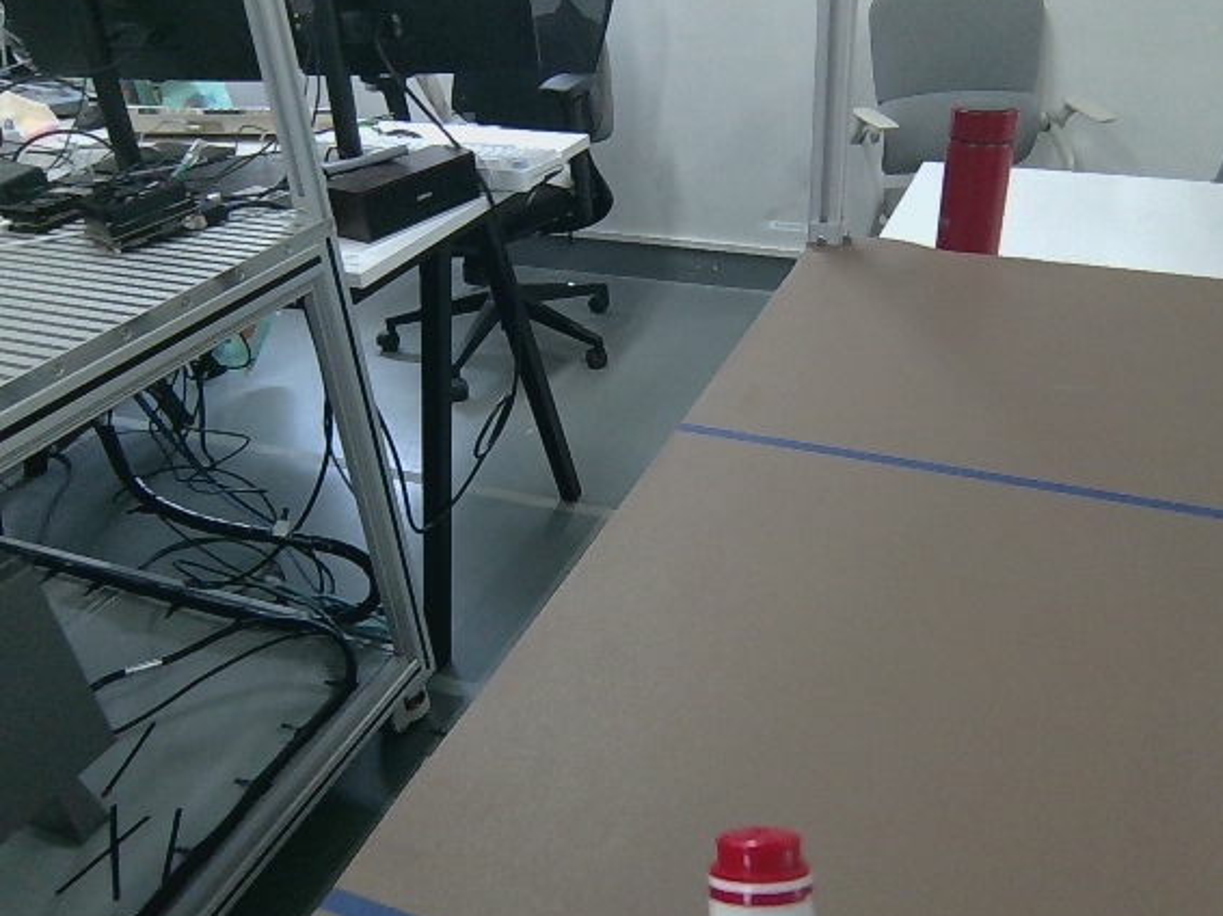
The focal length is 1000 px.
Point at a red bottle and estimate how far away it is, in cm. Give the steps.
Pixel: (982, 135)
Edge pixels: (945, 174), (1008, 183)
Span in the image = sqrt((1008 - 945)^2 + (183 - 174)^2) = 64 px
Actual span: about 6.0 cm
Depth = focal length * actual span / span in the image = 1000 * 6.0 / 64 = 93.8 cm
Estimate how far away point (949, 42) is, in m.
2.36
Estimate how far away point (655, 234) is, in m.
3.03
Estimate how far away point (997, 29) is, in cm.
233.4
